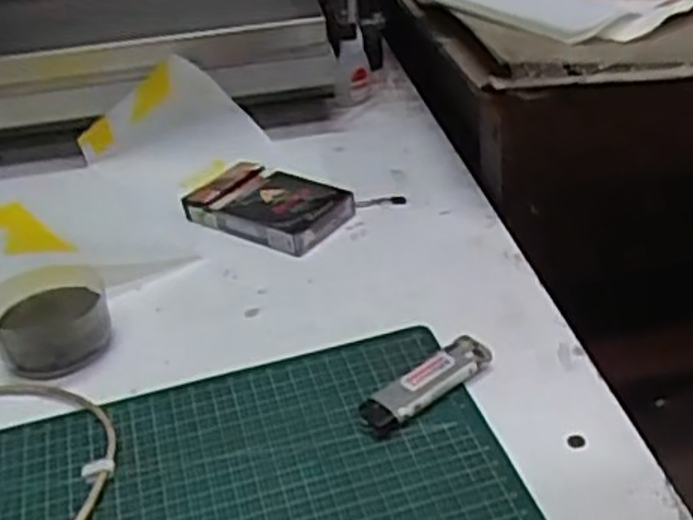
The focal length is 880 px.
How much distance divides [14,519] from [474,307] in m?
0.250

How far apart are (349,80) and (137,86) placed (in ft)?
0.582

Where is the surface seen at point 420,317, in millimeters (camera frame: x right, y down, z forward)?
(41, 32, 485)

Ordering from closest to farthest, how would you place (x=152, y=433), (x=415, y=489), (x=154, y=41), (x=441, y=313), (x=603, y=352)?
1. (x=415, y=489)
2. (x=152, y=433)
3. (x=441, y=313)
4. (x=154, y=41)
5. (x=603, y=352)

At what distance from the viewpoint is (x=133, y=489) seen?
404mm

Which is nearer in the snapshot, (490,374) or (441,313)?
(490,374)

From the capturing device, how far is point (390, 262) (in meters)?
0.547

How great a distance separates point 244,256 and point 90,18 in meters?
0.424

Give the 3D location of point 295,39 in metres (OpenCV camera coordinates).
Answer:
(-0.039, -0.172, 0.693)

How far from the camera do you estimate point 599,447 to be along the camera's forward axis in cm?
39.6

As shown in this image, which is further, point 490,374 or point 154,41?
point 154,41

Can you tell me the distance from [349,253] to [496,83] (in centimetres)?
13.9

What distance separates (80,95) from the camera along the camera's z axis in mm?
701

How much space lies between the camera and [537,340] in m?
0.463

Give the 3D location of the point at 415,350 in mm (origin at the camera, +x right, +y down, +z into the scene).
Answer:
(36, 48, 461)

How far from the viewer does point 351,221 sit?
586 millimetres

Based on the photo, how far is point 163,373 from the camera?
480 millimetres

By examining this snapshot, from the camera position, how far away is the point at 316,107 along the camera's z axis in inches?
28.78

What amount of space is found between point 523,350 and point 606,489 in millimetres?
99

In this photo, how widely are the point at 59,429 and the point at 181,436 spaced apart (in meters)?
0.063

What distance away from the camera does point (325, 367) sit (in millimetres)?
460

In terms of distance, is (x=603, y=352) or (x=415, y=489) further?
(x=603, y=352)

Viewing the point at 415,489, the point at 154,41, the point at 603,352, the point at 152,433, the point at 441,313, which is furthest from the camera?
the point at 603,352
